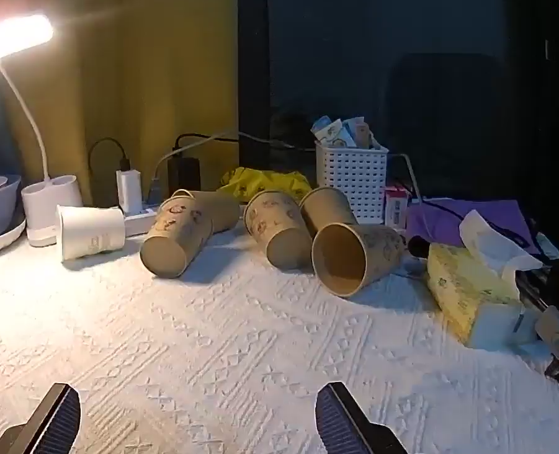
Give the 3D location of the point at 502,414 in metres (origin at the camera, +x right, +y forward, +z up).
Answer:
(0.171, 0.220, -0.124)

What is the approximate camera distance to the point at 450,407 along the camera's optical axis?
231mm

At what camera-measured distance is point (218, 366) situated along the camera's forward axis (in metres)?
0.27

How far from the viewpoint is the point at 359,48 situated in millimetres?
665

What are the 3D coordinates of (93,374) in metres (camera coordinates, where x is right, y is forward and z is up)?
(-0.136, 0.244, -0.109)

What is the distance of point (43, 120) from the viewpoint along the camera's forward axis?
471mm

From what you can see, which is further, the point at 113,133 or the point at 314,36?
the point at 314,36

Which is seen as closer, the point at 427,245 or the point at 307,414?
the point at 307,414

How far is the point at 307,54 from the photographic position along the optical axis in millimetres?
634

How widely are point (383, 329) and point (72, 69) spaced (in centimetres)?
51.1

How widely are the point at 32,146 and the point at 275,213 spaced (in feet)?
1.25

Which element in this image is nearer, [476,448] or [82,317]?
[476,448]

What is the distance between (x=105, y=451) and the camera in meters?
0.18

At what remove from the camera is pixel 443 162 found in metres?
0.83

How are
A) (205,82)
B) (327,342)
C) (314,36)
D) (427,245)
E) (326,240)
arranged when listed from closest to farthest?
1. (327,342)
2. (326,240)
3. (427,245)
4. (205,82)
5. (314,36)

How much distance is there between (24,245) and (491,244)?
0.58 meters

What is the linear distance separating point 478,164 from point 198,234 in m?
0.79

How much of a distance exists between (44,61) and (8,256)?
28.5 centimetres

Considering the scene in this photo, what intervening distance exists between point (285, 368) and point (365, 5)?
2.232ft

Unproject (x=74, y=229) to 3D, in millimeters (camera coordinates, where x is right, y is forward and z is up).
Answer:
(-235, 398, 2)

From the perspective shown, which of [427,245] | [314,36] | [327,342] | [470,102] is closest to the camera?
[327,342]

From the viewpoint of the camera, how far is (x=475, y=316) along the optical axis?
11.33 inches

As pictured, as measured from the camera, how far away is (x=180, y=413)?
0.725 ft
